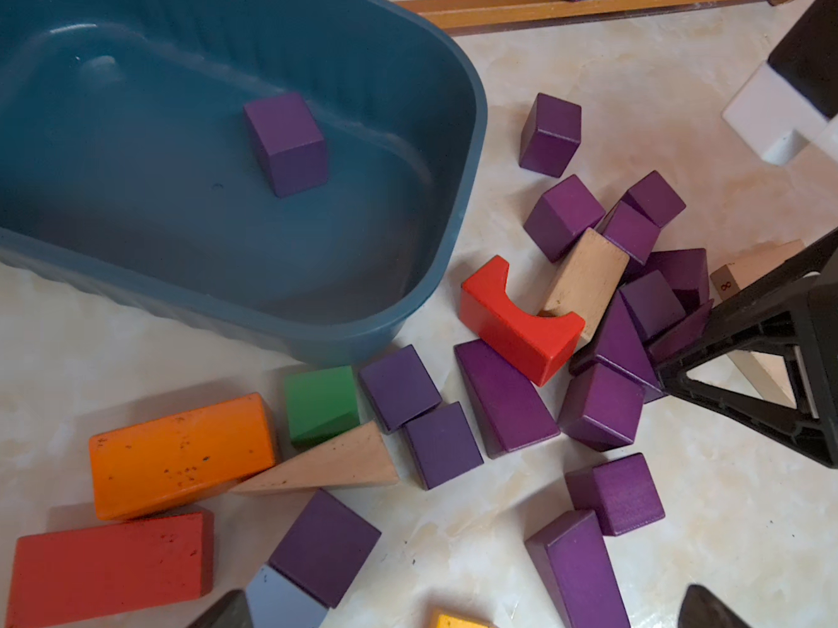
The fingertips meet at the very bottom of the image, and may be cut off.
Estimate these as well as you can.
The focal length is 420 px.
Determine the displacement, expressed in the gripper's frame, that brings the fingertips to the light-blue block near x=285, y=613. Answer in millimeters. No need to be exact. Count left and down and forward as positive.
+62, +53, +35
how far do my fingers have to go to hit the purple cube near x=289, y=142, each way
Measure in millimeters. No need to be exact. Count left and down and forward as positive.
+82, -86, +165
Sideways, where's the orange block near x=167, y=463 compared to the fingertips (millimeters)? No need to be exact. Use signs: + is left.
+108
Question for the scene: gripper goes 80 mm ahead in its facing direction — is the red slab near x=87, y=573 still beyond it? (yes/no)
No
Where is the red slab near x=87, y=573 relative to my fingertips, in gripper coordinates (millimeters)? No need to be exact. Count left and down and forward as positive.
+134, +42, +42
